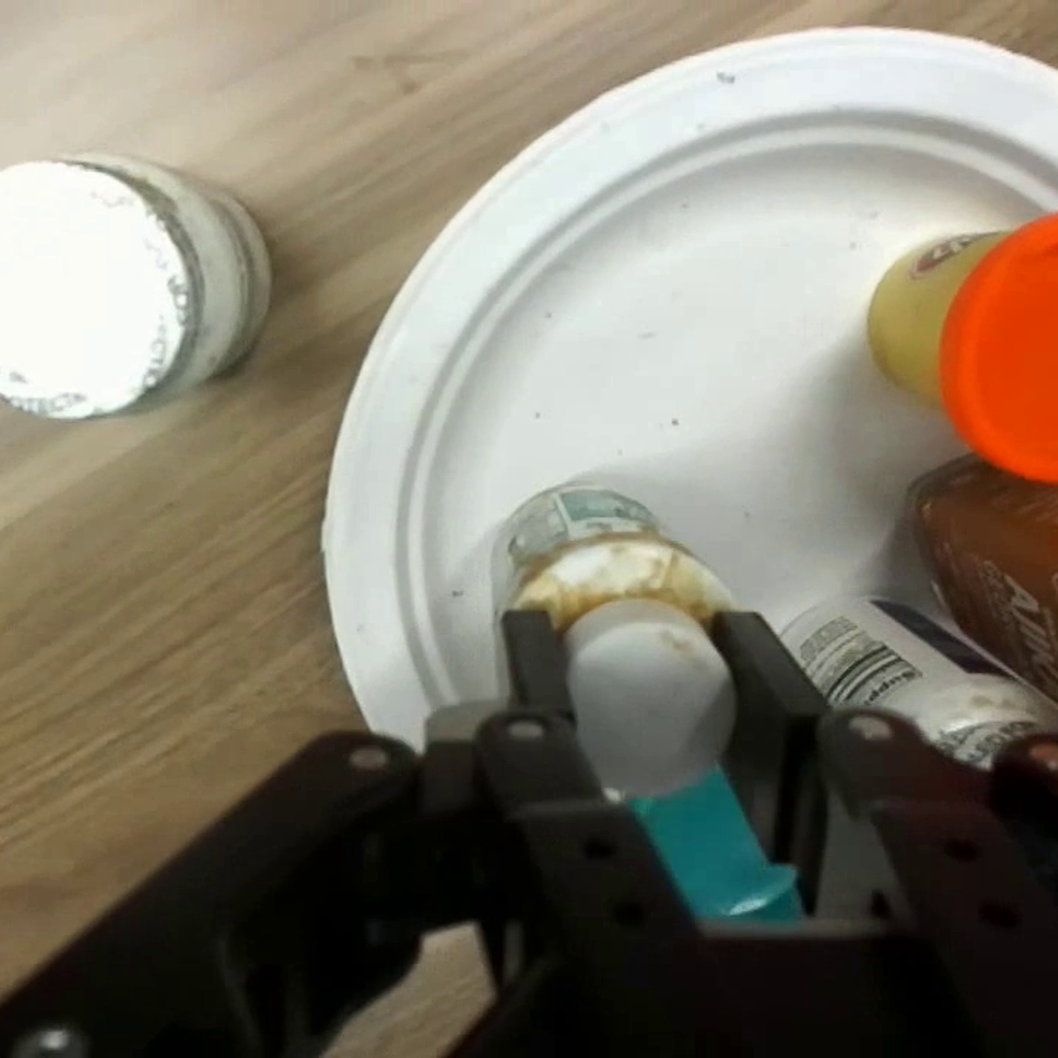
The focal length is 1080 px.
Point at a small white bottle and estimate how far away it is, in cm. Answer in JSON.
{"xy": [883, 663], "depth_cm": 22.8}
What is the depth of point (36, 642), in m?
0.269
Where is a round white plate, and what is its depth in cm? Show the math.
Location: (622, 343)
Edge pixels: (674, 64), (832, 595)
Size in the image = √((832 − 674)² + (595 − 64)²) = 554 px
True size ≈ 13.1 cm
Depth = focal length × true size ÷ size in the image = 1080 × 13.1 ÷ 554 = 25.5 cm
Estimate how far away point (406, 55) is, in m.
0.236
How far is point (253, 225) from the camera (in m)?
0.234
